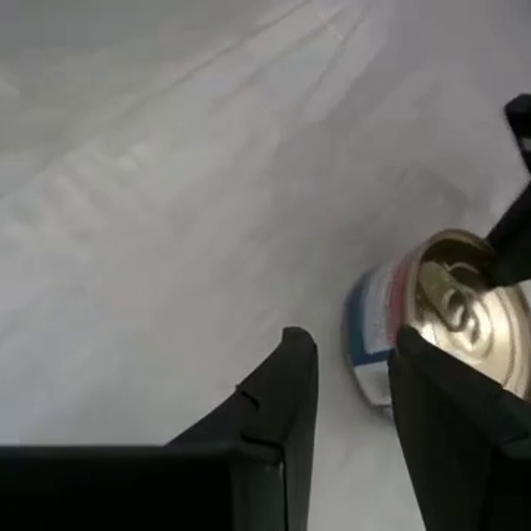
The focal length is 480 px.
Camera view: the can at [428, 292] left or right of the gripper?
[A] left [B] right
[B]

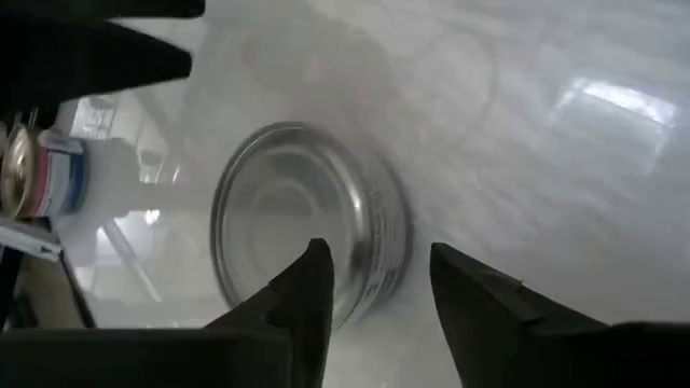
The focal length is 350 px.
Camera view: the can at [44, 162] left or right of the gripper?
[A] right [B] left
[B]

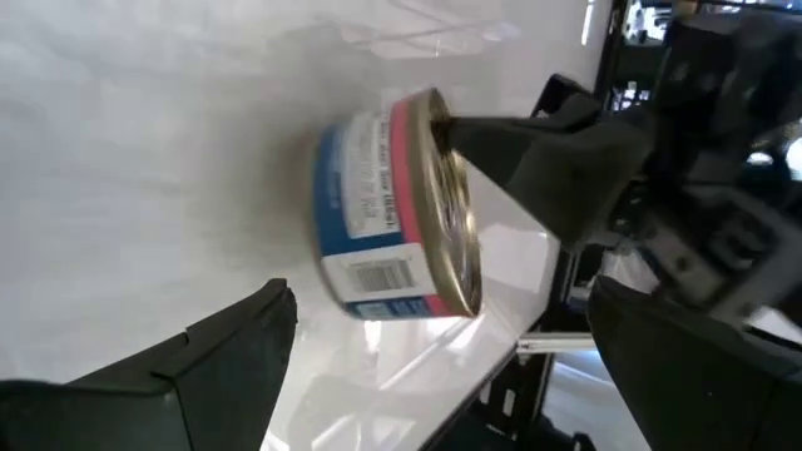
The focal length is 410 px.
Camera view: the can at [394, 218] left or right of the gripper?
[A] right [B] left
[B]

